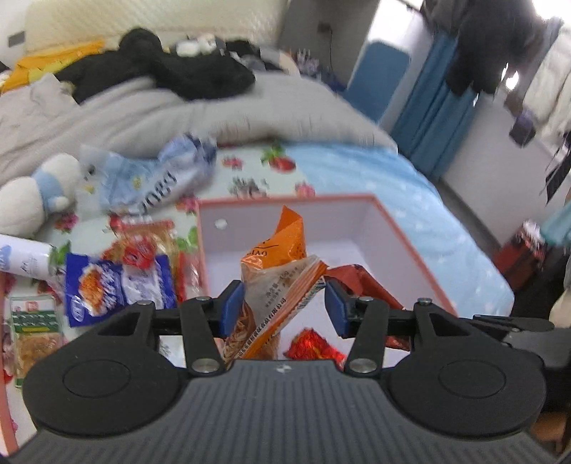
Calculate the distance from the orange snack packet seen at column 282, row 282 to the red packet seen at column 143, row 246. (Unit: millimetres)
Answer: Roughly 297 millimetres.
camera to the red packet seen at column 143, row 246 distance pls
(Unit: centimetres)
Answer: Roughly 35 centimetres.
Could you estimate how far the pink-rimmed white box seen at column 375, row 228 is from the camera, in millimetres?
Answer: Roughly 456 millimetres.
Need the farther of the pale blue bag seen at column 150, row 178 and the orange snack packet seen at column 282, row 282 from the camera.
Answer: The pale blue bag.
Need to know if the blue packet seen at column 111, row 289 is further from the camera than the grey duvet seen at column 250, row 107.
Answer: No.
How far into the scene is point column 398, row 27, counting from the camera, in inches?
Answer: Roughly 54 inches.
